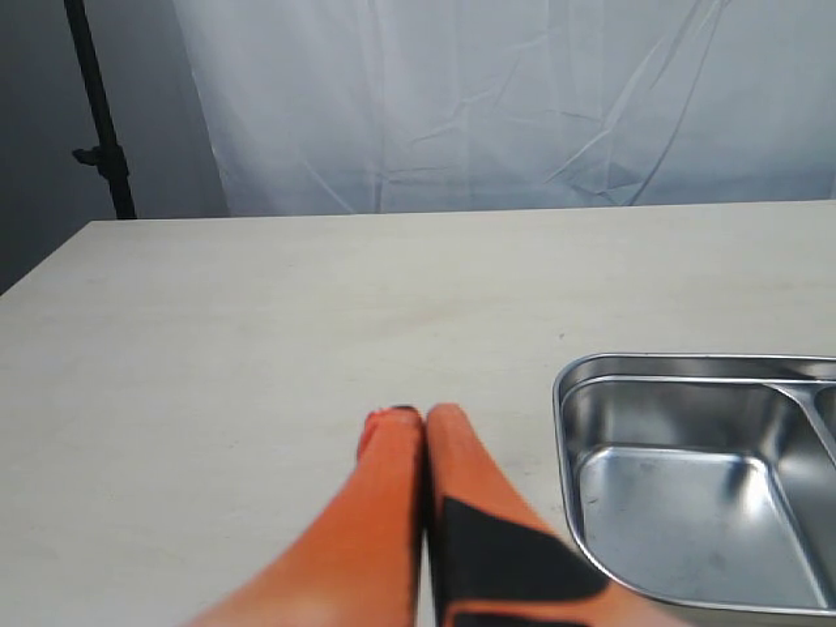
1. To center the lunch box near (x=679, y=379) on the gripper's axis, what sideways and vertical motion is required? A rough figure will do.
0.14 metres to the right; 0.10 metres down
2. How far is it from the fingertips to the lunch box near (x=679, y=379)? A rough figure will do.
0.28 metres
